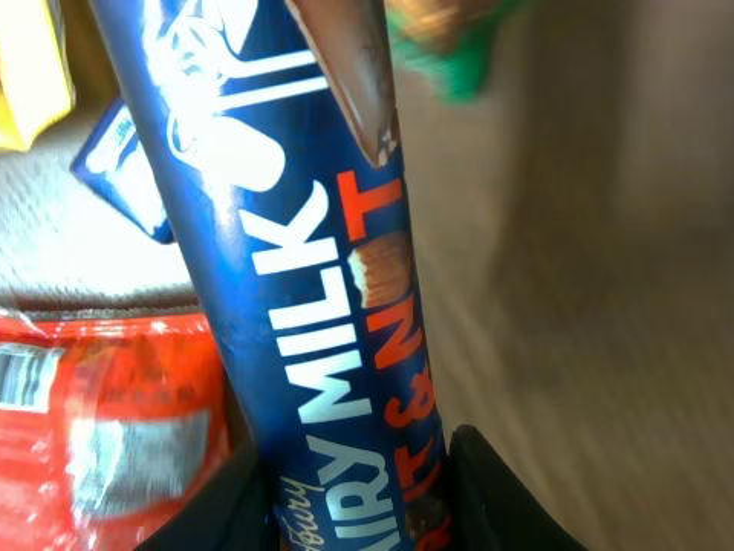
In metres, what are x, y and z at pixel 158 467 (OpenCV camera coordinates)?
(-0.067, 0.062, 0.157)

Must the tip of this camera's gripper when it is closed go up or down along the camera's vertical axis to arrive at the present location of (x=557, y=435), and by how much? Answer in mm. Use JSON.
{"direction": "down", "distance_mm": 26}

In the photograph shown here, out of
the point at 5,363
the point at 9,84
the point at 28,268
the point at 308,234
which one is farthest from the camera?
the point at 28,268

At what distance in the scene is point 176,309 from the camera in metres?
0.186

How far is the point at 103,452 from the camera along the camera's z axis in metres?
0.155

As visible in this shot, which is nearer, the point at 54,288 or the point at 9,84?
the point at 9,84

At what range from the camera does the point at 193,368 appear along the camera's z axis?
0.522 feet

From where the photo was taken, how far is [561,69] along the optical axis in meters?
0.154

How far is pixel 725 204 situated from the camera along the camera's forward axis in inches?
6.32

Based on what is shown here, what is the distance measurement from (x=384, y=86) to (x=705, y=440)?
0.190 metres

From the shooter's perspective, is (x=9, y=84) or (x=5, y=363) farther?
(x=5, y=363)

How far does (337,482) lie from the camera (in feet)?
0.238

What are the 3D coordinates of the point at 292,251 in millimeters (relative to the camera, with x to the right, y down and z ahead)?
(-9, -3, 62)

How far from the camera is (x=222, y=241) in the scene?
0.063 meters

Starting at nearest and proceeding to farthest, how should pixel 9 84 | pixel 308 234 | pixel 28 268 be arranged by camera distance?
pixel 308 234, pixel 9 84, pixel 28 268

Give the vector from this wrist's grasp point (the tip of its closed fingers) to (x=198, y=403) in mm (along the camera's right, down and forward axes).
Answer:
(-52, 7, 64)

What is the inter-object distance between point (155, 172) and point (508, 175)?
0.125 meters

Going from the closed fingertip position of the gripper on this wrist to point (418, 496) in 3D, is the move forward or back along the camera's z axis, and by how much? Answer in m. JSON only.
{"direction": "back", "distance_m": 0.019}

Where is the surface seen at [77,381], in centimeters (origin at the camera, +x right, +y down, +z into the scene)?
(-9.4, 3.4, 15.8)

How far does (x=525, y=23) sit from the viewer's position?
0.152 metres

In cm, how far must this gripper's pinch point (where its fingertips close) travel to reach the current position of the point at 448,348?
9.1

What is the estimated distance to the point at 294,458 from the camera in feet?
0.238

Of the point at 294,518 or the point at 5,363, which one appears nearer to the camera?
the point at 294,518

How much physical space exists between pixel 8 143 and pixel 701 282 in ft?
0.742

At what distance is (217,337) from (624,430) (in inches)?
6.61

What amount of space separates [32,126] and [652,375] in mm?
217
